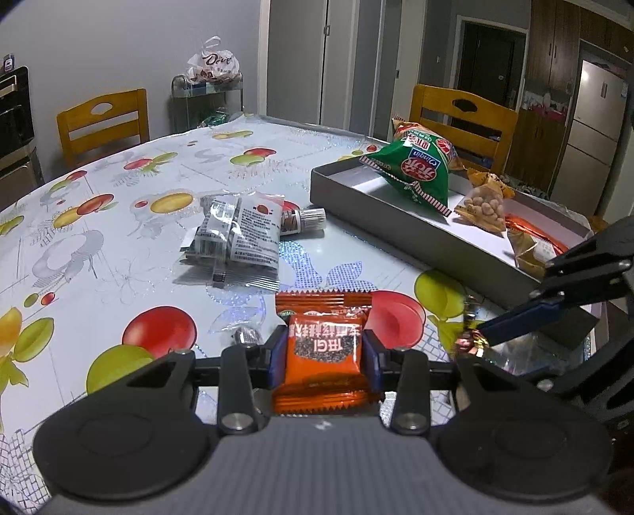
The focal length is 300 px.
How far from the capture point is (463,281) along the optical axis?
0.222 m

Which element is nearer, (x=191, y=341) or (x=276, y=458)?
(x=276, y=458)

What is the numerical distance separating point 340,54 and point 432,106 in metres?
1.532

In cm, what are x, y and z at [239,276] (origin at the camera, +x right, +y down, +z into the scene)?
(-6.1, 1.0, 21.2)

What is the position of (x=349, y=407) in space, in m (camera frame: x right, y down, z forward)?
(0.013, 0.068, 0.128)

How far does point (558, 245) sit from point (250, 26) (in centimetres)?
184.4

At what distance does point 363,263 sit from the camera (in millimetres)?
242

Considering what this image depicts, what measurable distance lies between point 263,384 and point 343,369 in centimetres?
4.5

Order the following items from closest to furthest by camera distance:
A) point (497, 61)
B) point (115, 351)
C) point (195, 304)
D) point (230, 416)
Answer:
point (230, 416) < point (115, 351) < point (195, 304) < point (497, 61)

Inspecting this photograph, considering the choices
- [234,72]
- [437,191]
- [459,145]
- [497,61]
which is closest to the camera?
[437,191]

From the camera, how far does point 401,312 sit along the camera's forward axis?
199 mm

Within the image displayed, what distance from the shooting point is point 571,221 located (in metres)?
0.267

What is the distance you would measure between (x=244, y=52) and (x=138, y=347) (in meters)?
1.796

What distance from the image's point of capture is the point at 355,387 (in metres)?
0.135

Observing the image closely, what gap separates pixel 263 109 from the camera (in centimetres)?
168.6

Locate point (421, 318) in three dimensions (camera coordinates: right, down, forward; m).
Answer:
(0.069, 0.038, 0.194)

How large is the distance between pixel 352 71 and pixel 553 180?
2494 millimetres

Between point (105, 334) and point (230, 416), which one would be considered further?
point (105, 334)

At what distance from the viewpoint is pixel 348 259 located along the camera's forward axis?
9.65 inches

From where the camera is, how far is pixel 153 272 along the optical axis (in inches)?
8.54

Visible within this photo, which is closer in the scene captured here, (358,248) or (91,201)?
(358,248)

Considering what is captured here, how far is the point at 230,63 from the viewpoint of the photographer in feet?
3.716

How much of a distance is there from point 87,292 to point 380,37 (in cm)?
291.7
